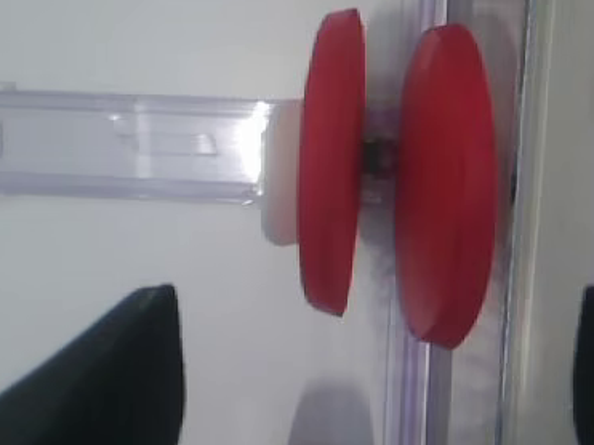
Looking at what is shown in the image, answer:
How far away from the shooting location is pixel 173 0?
0.254 meters

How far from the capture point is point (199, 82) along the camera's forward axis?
25.8 centimetres

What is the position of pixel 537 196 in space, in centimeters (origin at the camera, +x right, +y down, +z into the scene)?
(7.7, -0.8, 24.7)

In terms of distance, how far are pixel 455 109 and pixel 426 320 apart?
5.4 cm

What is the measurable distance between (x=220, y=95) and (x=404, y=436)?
0.428 ft

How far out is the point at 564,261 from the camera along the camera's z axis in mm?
251

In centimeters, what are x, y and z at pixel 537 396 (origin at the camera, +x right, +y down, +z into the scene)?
(7.9, 5.7, 26.1)

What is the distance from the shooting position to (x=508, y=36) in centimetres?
23.8

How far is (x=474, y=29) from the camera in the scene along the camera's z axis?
0.787ft

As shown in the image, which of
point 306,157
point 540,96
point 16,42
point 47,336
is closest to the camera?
point 306,157

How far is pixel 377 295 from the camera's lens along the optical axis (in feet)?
0.870

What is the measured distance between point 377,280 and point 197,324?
0.063 metres

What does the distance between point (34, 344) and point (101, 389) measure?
8.06 inches

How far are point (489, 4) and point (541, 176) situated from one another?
58mm

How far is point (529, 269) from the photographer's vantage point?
9.93 inches

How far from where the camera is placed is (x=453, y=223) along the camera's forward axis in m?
0.174

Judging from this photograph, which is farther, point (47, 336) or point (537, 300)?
point (47, 336)

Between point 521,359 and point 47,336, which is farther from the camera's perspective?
point 47,336

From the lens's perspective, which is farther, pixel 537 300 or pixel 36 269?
pixel 36 269

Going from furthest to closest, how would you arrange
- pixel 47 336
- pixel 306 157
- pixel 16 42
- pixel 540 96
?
pixel 47 336, pixel 16 42, pixel 540 96, pixel 306 157

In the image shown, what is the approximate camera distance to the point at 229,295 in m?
0.272

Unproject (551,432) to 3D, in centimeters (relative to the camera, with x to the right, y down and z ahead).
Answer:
(8.4, 6.9, 26.3)

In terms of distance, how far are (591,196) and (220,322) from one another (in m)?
0.130
